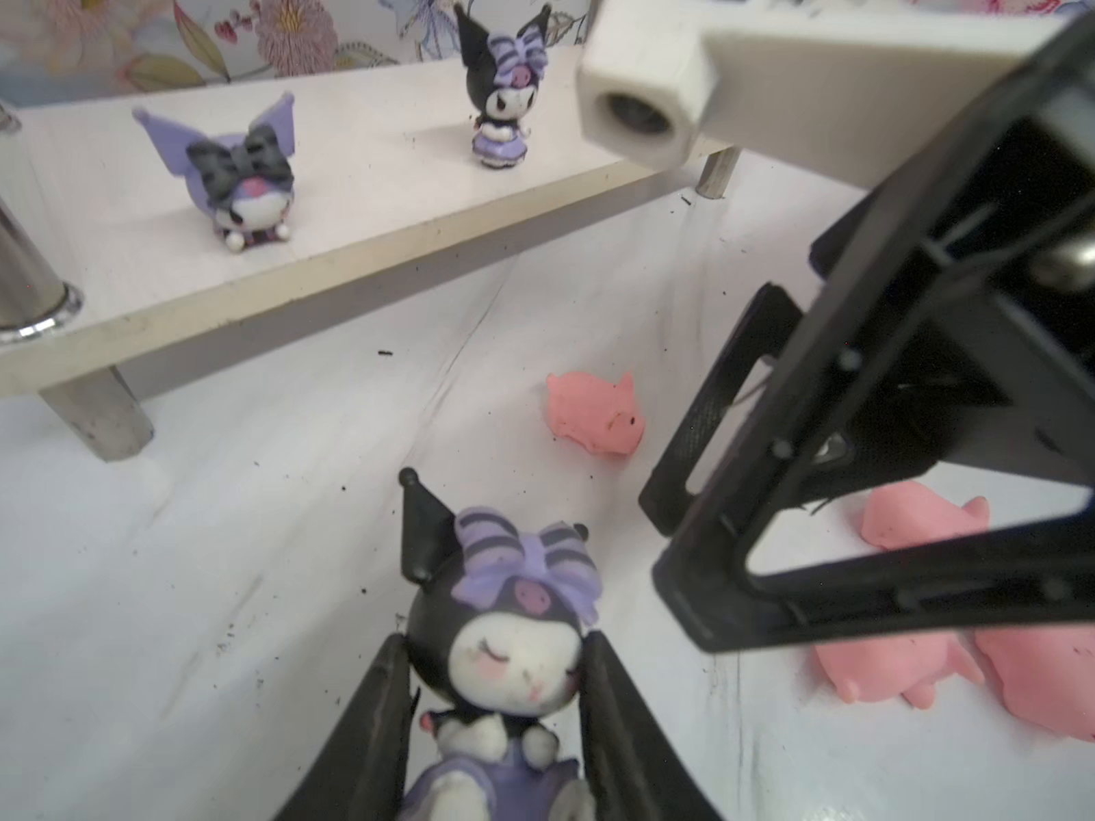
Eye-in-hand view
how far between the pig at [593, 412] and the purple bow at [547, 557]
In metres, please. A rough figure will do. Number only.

0.12

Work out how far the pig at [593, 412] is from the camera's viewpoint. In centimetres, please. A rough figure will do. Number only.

21

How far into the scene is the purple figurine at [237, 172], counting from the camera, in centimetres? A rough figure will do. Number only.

16

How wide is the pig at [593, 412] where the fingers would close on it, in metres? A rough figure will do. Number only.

0.04

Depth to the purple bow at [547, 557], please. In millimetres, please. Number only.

94

